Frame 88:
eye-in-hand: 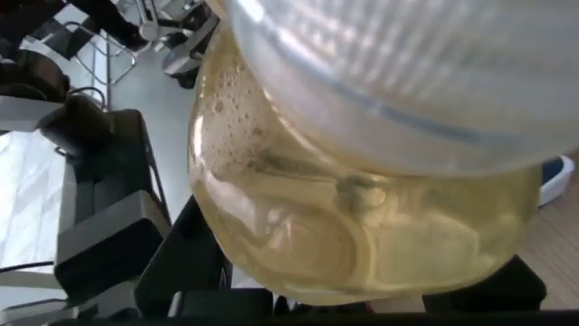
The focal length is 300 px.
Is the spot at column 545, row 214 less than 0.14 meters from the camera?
No
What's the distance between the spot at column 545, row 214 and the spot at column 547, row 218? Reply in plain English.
The distance is about 0.005 meters.
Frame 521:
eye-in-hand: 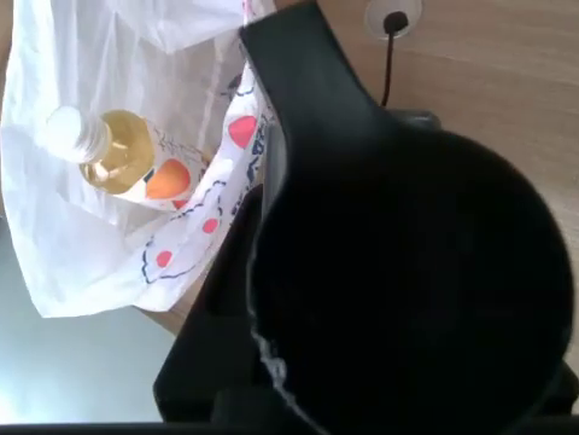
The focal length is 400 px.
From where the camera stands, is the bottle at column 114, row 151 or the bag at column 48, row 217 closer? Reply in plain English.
The bottle is the nearer one.
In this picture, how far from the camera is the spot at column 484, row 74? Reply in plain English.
I'd estimate 0.351 meters.
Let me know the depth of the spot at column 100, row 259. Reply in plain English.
I'd estimate 0.355 meters.
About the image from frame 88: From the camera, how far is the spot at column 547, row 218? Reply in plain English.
Around 0.281 meters.
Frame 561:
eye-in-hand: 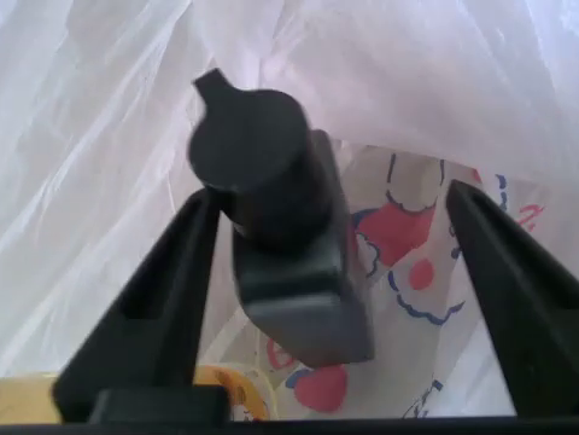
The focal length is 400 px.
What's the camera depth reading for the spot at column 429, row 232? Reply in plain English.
Its depth is about 0.195 meters.
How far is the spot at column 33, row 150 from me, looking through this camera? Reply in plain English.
Approximately 0.282 meters.
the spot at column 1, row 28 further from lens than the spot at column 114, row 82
Yes
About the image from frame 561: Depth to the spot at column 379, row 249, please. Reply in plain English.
Close to 0.207 meters.
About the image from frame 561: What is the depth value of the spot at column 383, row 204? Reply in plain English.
Roughly 0.209 meters from the viewpoint.
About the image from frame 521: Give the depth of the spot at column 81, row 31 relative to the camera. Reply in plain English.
It's 0.335 meters away.
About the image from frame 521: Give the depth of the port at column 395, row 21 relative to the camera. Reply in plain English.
Roughly 0.399 meters.
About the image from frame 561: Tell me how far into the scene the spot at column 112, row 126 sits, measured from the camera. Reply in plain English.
0.276 meters from the camera.
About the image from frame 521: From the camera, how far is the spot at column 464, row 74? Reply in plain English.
Estimated at 0.359 meters.
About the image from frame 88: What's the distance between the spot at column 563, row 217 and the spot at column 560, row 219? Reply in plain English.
Around 0.003 meters.
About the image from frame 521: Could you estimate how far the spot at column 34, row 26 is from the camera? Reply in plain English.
0.325 meters or so.
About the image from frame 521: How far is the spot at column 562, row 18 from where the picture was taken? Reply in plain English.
It's roughly 0.334 meters from the lens.
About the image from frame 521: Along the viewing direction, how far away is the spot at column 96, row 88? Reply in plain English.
It's 0.363 meters away.
